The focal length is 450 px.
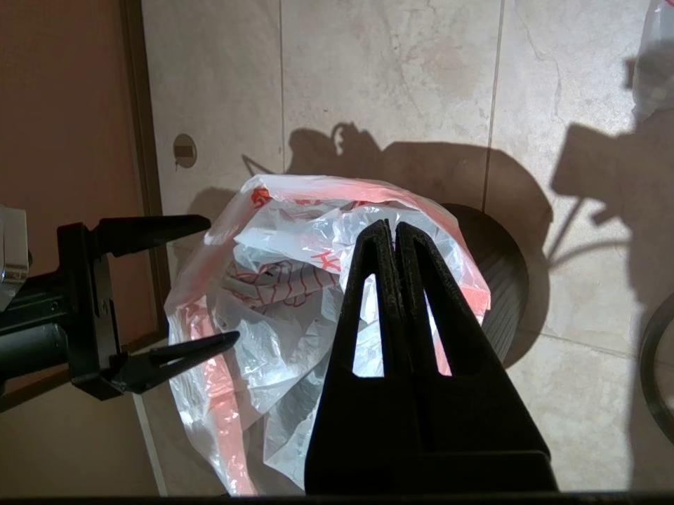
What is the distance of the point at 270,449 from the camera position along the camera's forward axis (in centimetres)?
39.5

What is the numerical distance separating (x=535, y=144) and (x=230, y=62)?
473 mm

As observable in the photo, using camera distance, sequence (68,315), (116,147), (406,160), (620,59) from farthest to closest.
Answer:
(116,147) > (406,160) > (620,59) > (68,315)

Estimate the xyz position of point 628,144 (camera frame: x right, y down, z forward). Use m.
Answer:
(0.291, -0.109, 0.433)

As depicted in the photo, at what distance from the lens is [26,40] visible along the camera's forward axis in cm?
65.5

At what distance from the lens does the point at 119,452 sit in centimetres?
109.0

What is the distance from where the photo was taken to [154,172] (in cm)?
85.3

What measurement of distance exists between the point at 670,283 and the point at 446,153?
0.911 feet

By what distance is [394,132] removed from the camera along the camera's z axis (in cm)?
57.8

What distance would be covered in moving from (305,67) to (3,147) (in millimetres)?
444

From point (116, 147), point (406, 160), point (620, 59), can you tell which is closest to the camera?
point (620, 59)

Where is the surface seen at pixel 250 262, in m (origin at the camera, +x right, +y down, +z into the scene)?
(-0.076, 0.009, 0.401)

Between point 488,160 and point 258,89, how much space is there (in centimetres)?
36.5

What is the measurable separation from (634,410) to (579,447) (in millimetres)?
84

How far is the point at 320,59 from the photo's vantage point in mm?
613

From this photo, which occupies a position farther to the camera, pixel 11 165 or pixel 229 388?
pixel 11 165

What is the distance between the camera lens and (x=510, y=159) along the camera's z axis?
0.503 metres

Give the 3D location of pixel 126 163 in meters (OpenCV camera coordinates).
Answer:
(-0.372, -0.158, 0.806)

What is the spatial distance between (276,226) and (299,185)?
0.040 m

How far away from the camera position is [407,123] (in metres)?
0.565

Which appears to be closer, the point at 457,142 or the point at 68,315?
the point at 68,315

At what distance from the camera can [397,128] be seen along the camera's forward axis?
1.883ft

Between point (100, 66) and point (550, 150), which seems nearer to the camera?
point (550, 150)
